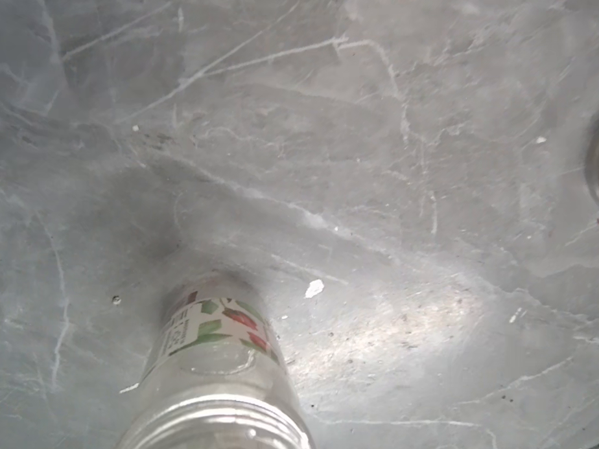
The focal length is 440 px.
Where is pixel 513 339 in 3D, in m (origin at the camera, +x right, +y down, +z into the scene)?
(0.154, 0.078, 0.301)

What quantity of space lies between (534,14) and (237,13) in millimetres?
186

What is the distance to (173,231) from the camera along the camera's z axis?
0.851ft

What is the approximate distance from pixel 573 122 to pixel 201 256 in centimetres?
25.9

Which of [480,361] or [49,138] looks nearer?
[49,138]

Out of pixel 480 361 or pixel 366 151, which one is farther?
pixel 480 361

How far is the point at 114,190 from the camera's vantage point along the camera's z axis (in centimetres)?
25.3

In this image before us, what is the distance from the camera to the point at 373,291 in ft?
0.923

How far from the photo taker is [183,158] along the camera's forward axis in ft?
0.841

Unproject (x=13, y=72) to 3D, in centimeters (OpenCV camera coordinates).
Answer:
(-14.8, -7.3, 24.0)

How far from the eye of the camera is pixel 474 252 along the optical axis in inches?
11.39

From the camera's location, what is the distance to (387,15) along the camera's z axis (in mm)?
266

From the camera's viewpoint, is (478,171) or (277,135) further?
(478,171)

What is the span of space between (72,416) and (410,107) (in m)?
0.271

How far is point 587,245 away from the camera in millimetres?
302

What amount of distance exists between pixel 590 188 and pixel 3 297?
378 mm

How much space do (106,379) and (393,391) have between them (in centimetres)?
18.5

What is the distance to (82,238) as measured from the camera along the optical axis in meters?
0.253

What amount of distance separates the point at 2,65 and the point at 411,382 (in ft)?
0.979

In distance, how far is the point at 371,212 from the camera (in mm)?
276

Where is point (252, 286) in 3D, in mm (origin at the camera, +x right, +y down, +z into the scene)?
(-29, 37, 269)
